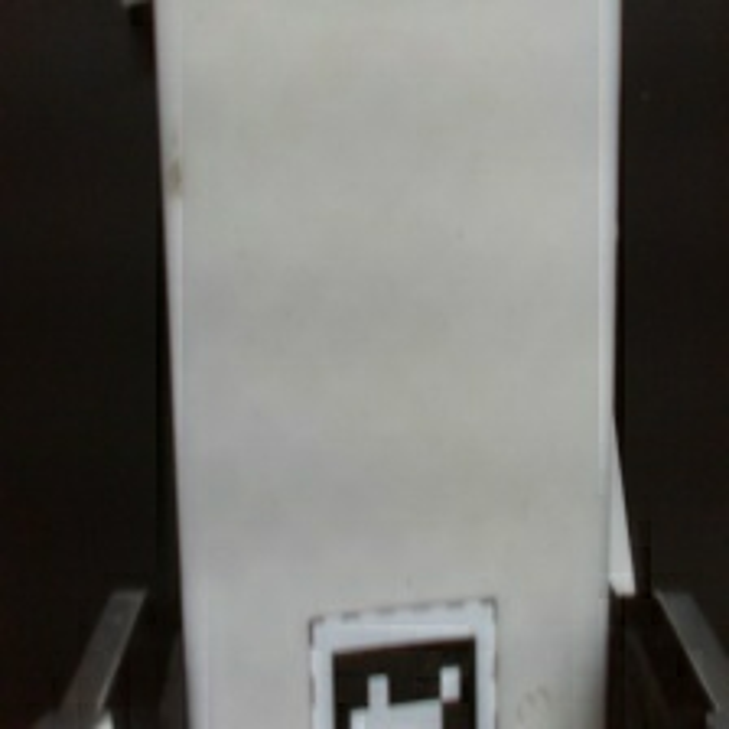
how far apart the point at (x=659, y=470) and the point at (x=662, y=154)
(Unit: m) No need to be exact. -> Approximately 0.08 meters.
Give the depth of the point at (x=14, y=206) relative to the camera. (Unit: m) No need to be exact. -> Close to 0.22 meters.
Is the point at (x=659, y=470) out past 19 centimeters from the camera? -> yes
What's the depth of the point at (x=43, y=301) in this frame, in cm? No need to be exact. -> It's about 23 centimeters away.
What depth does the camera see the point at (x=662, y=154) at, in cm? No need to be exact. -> 24 centimeters.
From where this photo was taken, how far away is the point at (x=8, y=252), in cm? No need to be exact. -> I'd estimate 23 centimeters.
